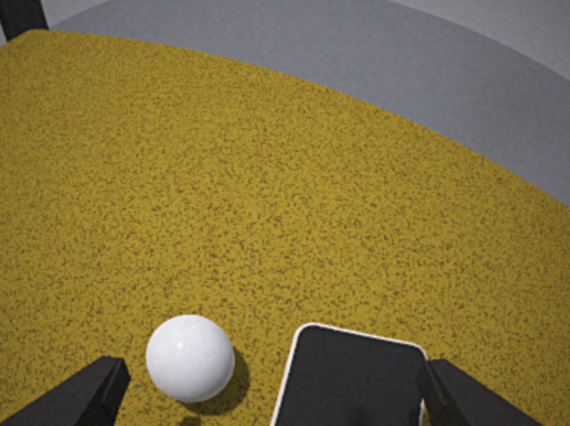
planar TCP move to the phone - 3.3 centimetres right and 5.3 centimetres down
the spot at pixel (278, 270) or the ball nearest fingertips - The ball
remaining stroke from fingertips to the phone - 1.8 centimetres
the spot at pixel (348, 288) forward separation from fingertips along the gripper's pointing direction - 9.0 centimetres
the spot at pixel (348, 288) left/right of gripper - Right
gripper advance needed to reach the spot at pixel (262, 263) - 10.4 centimetres
